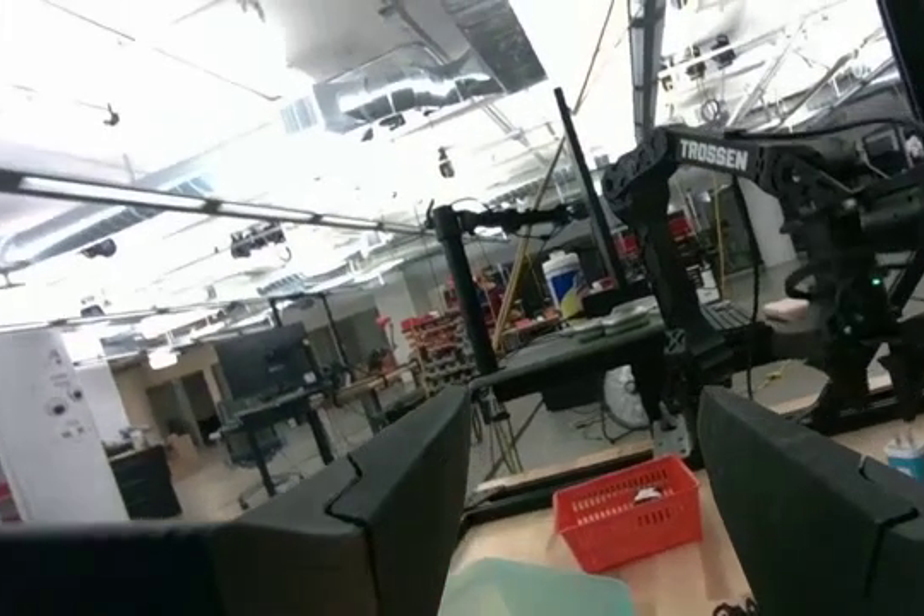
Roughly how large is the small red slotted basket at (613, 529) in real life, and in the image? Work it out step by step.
Actual size ≈ 14.0 cm
Edges: (563, 536), (696, 492)
Size in the image = √((696 - 563)² + (536 - 492)²) = 140 px
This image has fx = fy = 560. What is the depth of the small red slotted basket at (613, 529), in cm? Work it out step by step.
Depth = focal length · actual size / size in the image = 560 · 14.0 / 140 = 56.0 cm
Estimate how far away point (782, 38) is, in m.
4.176
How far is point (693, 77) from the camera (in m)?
4.388
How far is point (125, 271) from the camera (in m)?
4.407
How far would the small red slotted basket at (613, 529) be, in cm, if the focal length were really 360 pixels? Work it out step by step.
Depth = focal length · actual size / size in the image = 360 · 14.0 / 140 = 36.0 cm
